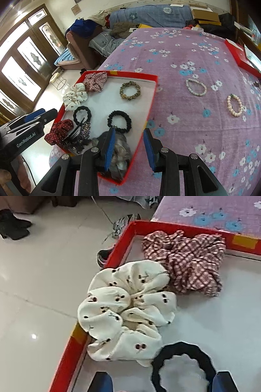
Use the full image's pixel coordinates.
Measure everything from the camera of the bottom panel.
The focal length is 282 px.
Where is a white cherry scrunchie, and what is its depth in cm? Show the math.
Location: (124, 316)
Endpoints: (79, 306), (174, 315)
Size in the image = √((174 − 79)² + (315 − 306)²) = 95 px
Real size ≈ 8.4 cm
Distance = focal length × real size ÷ size in the image = 282 × 8.4 ÷ 95 = 24.9 cm
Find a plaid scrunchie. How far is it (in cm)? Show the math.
Location: (188, 262)
Endpoints: (144, 258), (220, 265)
Size in the image = √((220 − 144)² + (265 − 258)²) = 76 px
Real size ≈ 7.5 cm
Distance = focal length × real size ÷ size in the image = 282 × 7.5 ÷ 76 = 27.8 cm
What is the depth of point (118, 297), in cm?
23.5
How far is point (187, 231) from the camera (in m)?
0.293
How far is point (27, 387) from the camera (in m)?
1.066
